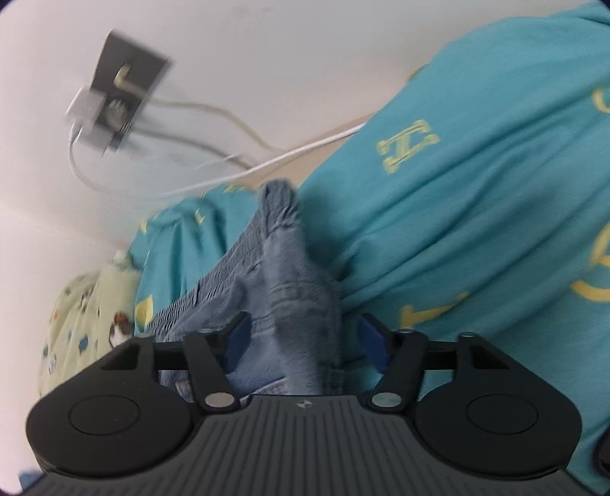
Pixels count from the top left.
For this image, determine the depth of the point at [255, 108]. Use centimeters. 31.2
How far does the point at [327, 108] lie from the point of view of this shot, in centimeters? 30.3
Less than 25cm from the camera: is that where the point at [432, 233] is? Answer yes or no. Yes
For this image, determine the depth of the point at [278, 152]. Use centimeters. 39.7
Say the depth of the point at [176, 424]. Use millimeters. 46
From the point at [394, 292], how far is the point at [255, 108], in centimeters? 27.2
